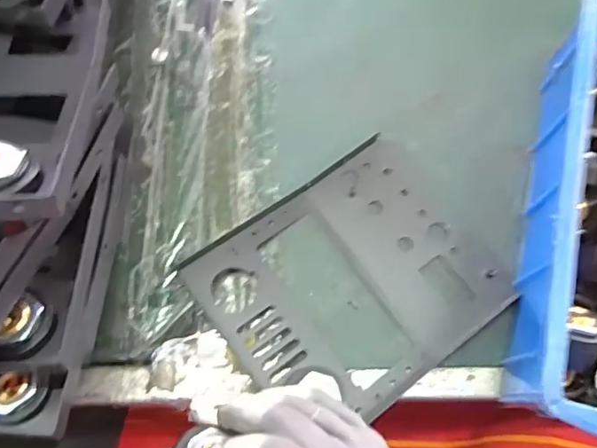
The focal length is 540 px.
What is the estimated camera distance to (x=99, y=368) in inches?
14.01

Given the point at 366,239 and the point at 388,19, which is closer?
the point at 366,239

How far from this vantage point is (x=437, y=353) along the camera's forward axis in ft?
1.176

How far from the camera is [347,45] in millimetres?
440

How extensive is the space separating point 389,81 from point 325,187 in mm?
108

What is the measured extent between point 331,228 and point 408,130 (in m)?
0.101

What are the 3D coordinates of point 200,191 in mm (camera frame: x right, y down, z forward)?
(-72, -24, 395)

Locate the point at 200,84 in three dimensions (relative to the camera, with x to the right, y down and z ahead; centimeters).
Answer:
(-7.7, -10.9, 42.2)

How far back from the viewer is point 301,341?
0.351m

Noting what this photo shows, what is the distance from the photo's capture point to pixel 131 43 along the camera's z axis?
0.433 m

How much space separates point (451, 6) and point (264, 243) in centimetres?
27.0

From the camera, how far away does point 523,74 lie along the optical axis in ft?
1.426

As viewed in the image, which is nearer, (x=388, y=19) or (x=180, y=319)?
(x=180, y=319)

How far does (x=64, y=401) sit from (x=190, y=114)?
0.221 m

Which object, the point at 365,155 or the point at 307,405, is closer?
the point at 307,405

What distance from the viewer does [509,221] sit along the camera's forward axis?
0.390 metres

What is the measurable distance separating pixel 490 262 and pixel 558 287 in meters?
0.086

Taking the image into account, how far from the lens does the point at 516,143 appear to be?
414 millimetres

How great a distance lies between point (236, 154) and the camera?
15.92 inches

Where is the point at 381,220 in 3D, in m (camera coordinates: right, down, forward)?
(0.060, -0.003, 0.388)

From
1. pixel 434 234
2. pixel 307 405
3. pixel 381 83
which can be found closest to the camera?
pixel 307 405

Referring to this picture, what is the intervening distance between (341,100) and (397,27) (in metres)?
0.091

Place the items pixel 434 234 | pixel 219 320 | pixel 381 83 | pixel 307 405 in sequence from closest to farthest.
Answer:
pixel 307 405
pixel 219 320
pixel 434 234
pixel 381 83
